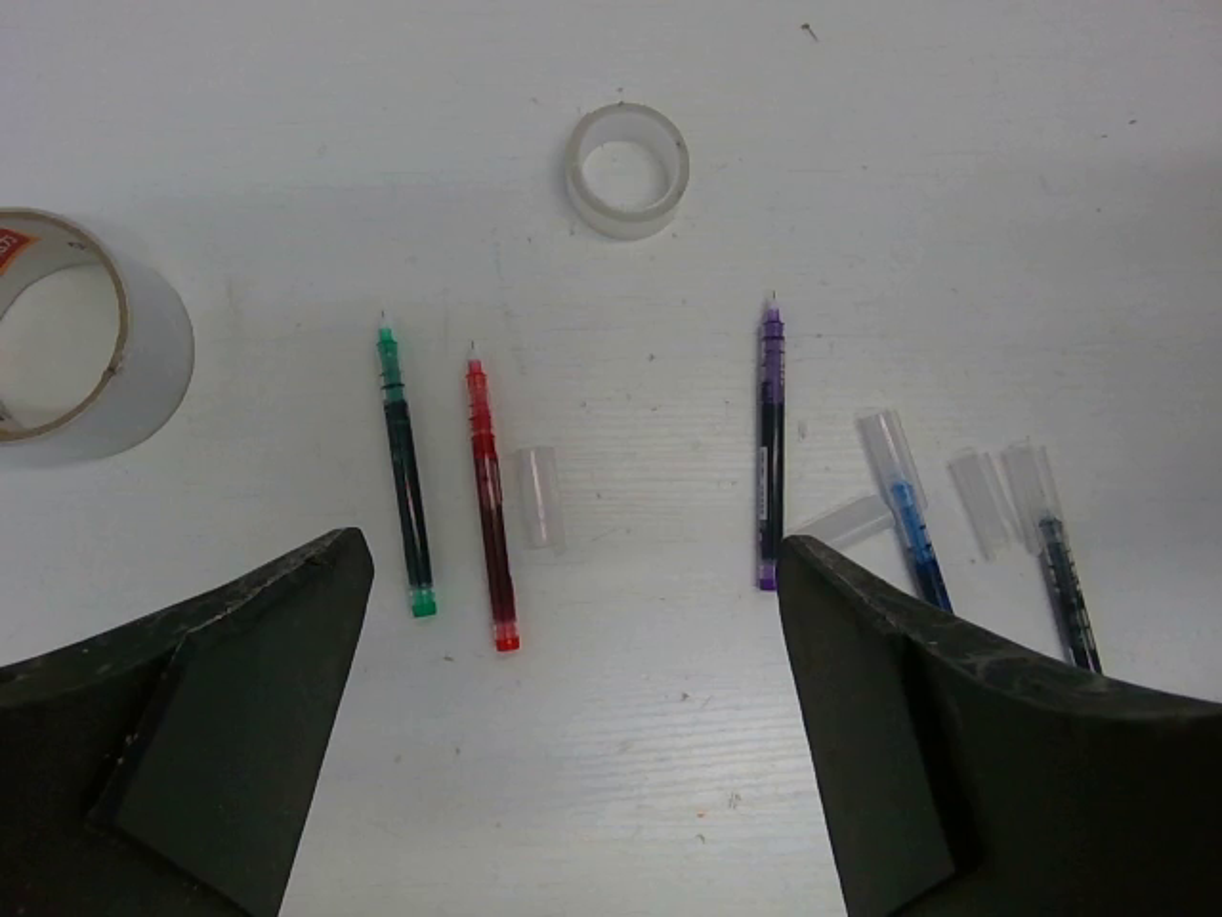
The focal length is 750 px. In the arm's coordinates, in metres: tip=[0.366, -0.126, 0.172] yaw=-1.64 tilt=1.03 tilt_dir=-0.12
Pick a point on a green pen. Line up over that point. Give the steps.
Green pen: at (388, 348)
Going straight down, the gripper lands at: (553, 562)
Offset right in the picture: about -0.068 m
Offset up in the picture: about 0.084 m
Picture right, in the arm's axes = (cos(yaw), sin(yaw)) = (cos(-1.64), sin(-1.64)) = (-0.069, -0.998)
Picture up, in the arm's axes = (-sin(yaw), cos(yaw)) = (0.998, -0.069)
Move = offset right * picture right + offset up * picture up = -0.068 * (-0.069, -0.998) + 0.084 * (0.998, -0.069) = (0.089, 0.062) m
New position = tip + move = (0.366, -0.126) + (0.089, 0.062) = (0.455, -0.064) m
Length of the move = sqrt(0.089^2 + 0.062^2) = 0.108 m
Lined up before the move (within 0.02 m)? 0.108 >= 0.02, so no
